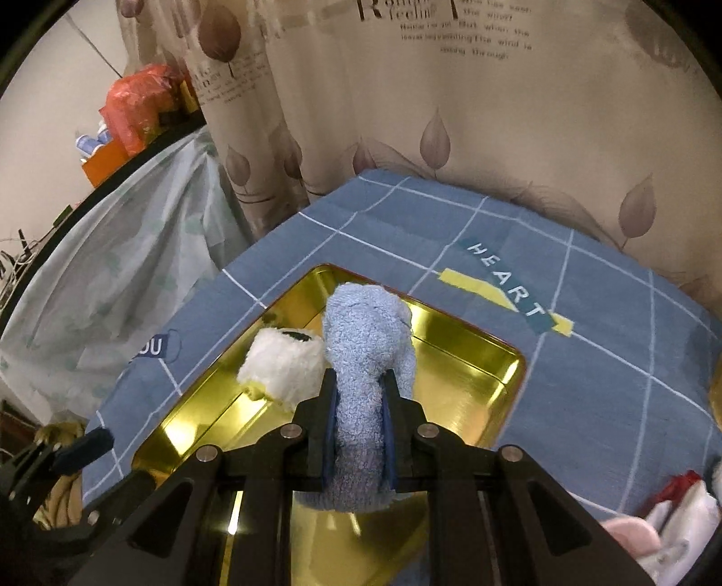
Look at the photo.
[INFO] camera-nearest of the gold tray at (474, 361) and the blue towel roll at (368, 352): blue towel roll
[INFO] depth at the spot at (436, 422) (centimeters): 17.1
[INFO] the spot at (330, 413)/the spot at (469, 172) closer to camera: spot at (330, 413)
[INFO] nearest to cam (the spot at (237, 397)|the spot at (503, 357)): spot at (503, 357)
